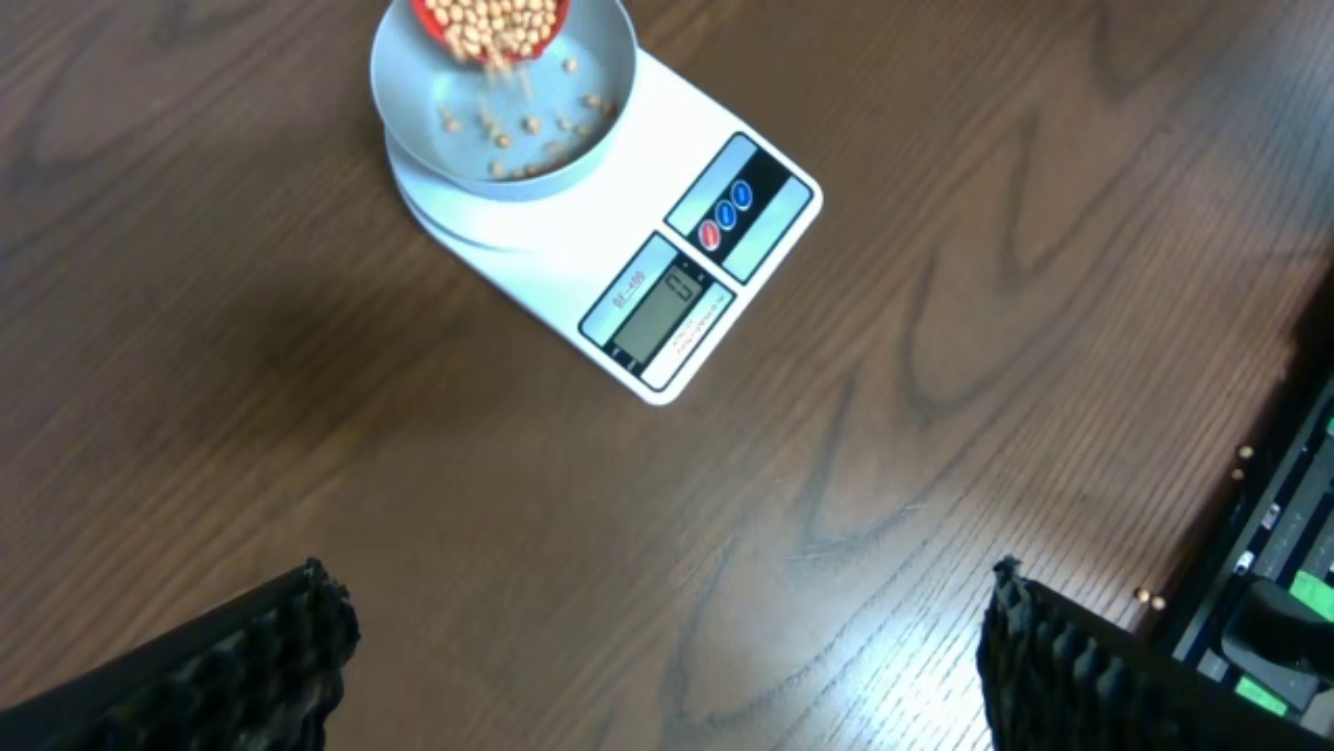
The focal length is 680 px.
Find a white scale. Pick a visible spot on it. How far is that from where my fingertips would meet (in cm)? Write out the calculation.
Where the fingertips would meet: at (665, 615), depth ≈ 9.5 cm
White scale: at (636, 259), depth ≈ 35.4 cm
Ahead = object depth - fingertip depth = 35.4 - 9.5 = 25.9 cm
Right of the fingertips ≈ -1.8 cm
Down from the fingertips ≈ -9.4 cm
Distance = sqrt(ahead^2 + right^2 + down^2) = sqrt(25.9^2 + (-1.8)^2 + (-9.4)^2) = 27.6 cm
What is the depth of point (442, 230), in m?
0.354
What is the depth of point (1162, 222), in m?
0.394
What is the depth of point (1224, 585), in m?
0.346
